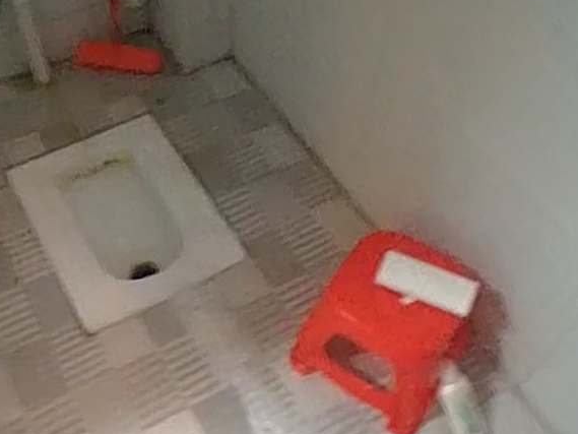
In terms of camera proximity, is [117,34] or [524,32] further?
[117,34]

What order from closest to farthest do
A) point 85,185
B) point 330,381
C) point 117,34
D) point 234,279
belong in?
point 330,381 → point 234,279 → point 85,185 → point 117,34

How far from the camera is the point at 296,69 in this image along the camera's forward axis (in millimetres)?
1926

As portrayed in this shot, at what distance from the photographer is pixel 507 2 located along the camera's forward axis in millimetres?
1268

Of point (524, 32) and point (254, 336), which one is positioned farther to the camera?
point (254, 336)

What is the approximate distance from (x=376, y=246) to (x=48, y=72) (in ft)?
3.658

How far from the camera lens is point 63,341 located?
4.844ft

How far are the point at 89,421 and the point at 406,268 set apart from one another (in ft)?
2.312

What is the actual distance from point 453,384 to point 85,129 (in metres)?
1.272

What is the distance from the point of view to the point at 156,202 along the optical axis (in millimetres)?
1778

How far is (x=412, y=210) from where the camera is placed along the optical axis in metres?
1.682

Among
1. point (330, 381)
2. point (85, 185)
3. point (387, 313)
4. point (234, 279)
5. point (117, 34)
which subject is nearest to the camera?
point (387, 313)

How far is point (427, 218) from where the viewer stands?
5.421 feet

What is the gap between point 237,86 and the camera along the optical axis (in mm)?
1999

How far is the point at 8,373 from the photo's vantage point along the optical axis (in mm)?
1410

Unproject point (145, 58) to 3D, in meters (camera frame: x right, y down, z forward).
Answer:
(-0.430, -0.474, 2.004)

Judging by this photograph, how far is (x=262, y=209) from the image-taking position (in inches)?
68.86

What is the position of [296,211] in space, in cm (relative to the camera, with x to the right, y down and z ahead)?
(1.4, -1.3, 172.1)

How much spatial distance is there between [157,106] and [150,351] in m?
0.831

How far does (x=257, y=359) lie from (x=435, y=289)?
41.6cm

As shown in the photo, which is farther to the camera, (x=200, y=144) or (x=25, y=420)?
(x=200, y=144)

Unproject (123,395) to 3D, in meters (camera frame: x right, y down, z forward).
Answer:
(-0.347, 0.373, 1.409)

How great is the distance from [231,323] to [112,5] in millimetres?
1059
